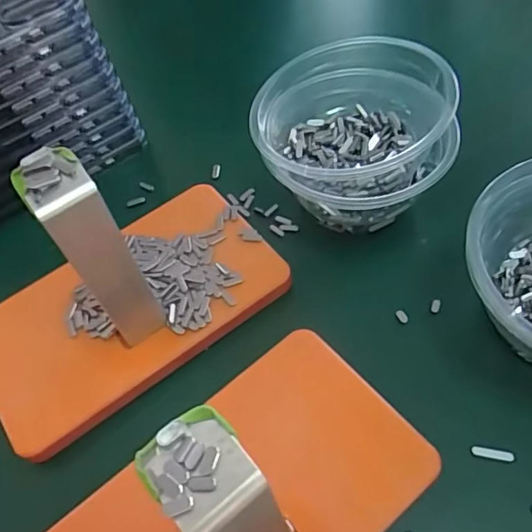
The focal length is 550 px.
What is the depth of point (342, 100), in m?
0.30
